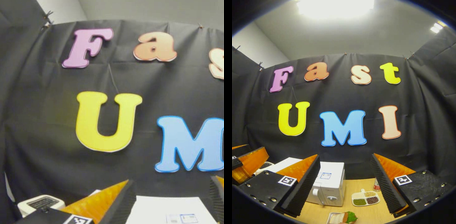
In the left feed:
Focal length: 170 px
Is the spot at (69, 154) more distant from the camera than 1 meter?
Nope.
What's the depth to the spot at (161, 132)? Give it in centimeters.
74.6
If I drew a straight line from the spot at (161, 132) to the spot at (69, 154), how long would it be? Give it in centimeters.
48.0
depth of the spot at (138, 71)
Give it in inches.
33.1
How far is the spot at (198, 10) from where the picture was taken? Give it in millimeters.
1524
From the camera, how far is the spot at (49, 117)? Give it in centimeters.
85.5
